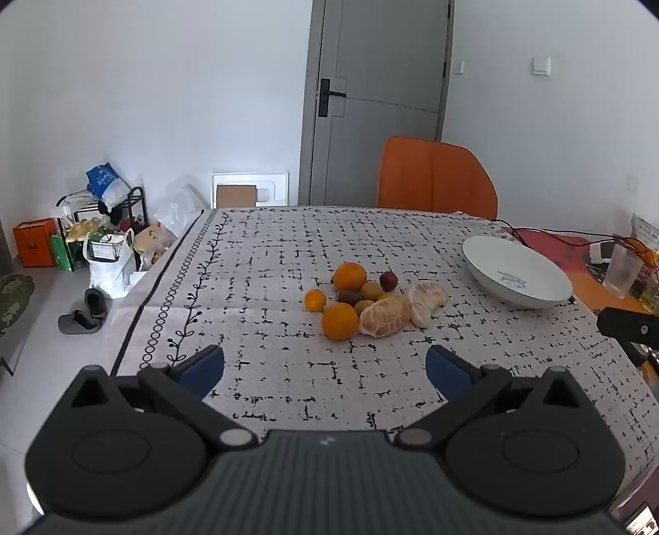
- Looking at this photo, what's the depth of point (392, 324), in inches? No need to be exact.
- About 13 in
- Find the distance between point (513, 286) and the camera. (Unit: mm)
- About 429 mm
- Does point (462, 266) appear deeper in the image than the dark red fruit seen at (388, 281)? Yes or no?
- Yes
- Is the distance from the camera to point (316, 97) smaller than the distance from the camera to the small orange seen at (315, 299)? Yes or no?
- No
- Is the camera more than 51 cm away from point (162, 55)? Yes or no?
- Yes
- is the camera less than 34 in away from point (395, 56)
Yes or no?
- No
